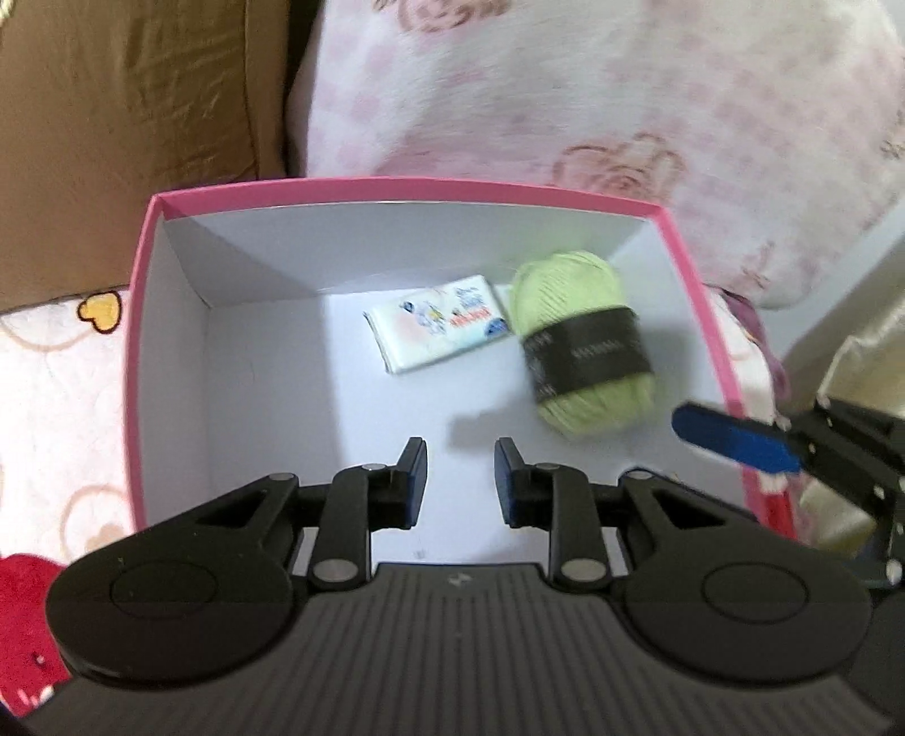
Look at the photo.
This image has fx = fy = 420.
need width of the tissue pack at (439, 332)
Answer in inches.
1.8
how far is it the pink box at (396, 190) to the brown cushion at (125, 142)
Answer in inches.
5.3
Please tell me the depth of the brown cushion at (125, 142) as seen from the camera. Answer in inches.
5.0
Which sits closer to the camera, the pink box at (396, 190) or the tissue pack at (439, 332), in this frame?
pink box
